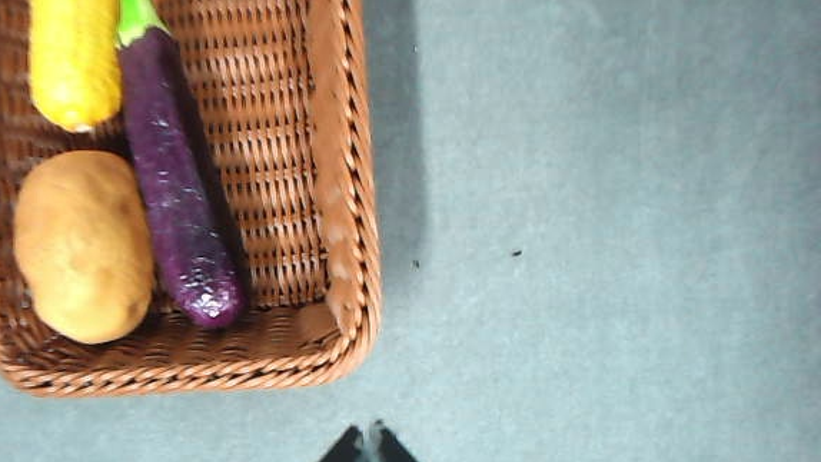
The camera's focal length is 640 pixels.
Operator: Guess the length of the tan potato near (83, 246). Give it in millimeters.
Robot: 87
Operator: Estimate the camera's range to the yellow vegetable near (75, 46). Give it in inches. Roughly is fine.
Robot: 12
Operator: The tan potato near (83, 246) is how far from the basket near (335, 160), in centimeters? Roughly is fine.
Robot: 12
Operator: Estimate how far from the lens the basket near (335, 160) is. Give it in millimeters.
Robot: 295
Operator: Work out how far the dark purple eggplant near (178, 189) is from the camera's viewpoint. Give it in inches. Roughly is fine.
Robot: 12
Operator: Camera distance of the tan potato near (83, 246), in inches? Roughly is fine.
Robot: 11
